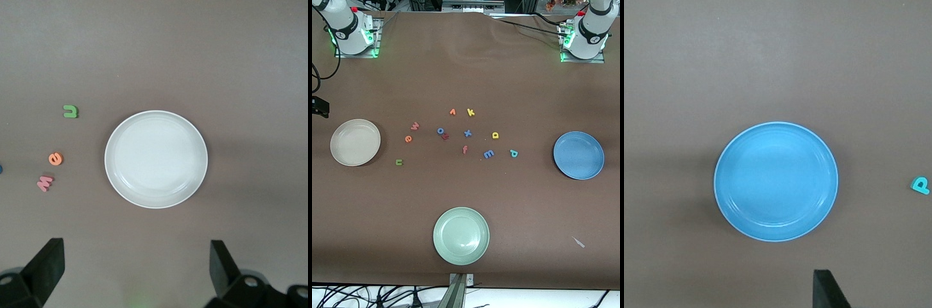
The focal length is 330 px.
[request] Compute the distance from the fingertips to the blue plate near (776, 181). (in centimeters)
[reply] 38.2
